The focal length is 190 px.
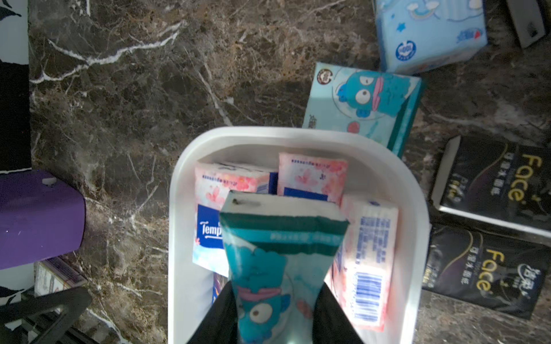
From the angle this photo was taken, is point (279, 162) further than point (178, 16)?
No

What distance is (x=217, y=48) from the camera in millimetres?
193

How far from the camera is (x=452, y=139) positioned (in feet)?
0.44

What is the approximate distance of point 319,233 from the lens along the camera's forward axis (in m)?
0.06

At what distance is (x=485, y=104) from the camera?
135 millimetres

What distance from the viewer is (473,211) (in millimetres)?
126

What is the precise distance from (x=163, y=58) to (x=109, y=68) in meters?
0.09

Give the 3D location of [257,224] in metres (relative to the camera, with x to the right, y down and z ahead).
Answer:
(-0.005, 0.015, 0.064)

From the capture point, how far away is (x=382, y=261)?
0.11 meters

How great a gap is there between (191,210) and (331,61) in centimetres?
16.2

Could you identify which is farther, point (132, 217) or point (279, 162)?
point (132, 217)

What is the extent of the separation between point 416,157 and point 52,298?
281 mm

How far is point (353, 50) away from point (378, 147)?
0.10 m

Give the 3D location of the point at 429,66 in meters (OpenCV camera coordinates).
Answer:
(0.109, -0.070, 0.133)

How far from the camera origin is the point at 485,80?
0.13 metres

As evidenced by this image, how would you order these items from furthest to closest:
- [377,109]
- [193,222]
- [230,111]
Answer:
[230,111], [193,222], [377,109]

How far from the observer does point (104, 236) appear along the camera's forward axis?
0.27 meters
